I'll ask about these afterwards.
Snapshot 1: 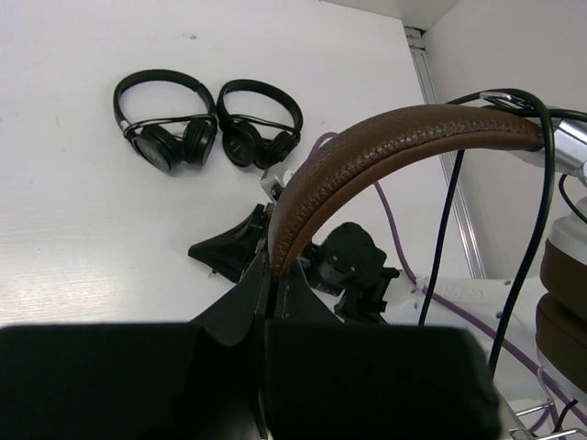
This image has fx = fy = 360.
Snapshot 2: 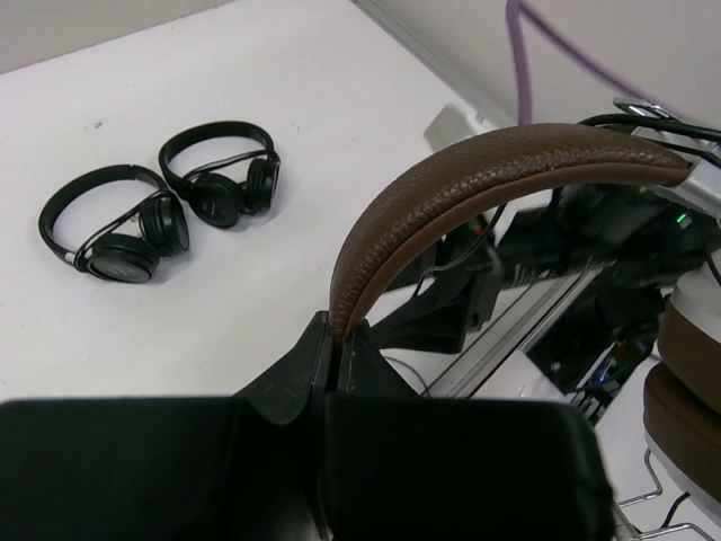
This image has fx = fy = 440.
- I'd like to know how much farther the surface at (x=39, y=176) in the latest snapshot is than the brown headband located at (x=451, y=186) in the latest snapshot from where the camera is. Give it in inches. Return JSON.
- {"answer_in": 17.3}
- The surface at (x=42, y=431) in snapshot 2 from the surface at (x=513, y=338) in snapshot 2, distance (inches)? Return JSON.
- {"answer_in": 23.3}
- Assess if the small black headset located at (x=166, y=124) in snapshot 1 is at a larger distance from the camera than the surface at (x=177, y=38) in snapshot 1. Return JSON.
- {"answer": false}
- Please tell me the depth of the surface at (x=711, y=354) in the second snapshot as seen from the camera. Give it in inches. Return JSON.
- {"answer_in": 6.0}
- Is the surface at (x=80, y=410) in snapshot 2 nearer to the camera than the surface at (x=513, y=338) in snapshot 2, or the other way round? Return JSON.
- {"answer": "surface at (x=80, y=410) in snapshot 2"}
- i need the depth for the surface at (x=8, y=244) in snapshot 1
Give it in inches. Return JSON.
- {"answer_in": 17.1}
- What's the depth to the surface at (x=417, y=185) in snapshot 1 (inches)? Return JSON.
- {"answer_in": 29.8}
